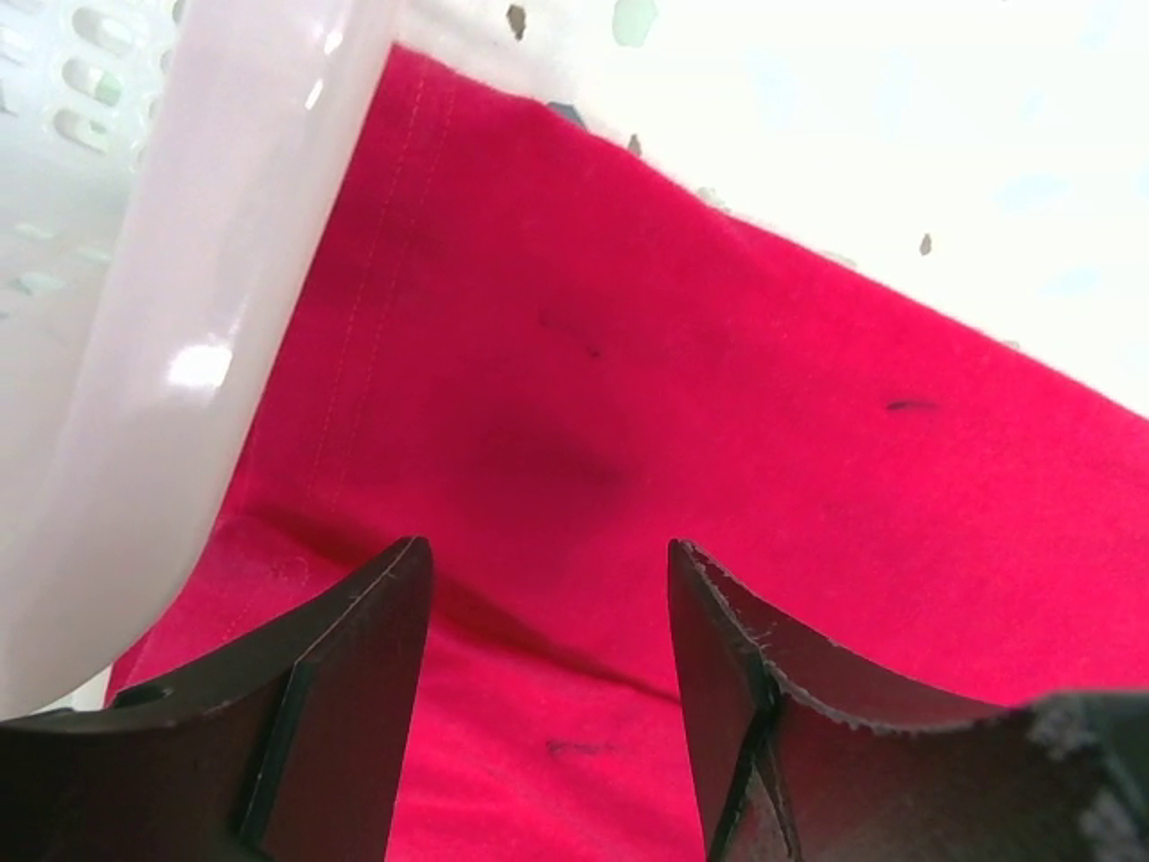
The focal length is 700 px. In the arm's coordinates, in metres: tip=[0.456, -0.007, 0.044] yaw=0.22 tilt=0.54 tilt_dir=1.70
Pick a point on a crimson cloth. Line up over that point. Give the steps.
Crimson cloth: at (552, 369)
Spot straight below the gripper: (545, 502)
Offset right in the image ≈ 0.001 m
Offset up in the image ≈ 0.034 m
Image right, in the arm's axes = (cos(yaw), sin(yaw)) = (cos(0.22), sin(0.22)) = (0.976, 0.218)
Image up, in the arm's axes = (-sin(yaw), cos(yaw)) = (-0.218, 0.976)
Move = offset right × image right + offset up × image up = 0.001 × (0.976, 0.218) + 0.034 × (-0.218, 0.976) = (-0.006, 0.033) m
Target = tip + move = (0.456, -0.007) + (-0.006, 0.033) = (0.450, 0.026) m
Length of the move = √((-0.006)² + 0.033²) = 0.034 m
Lined up already (within 0.02 m)? 0.034 ≥ 0.02, so no
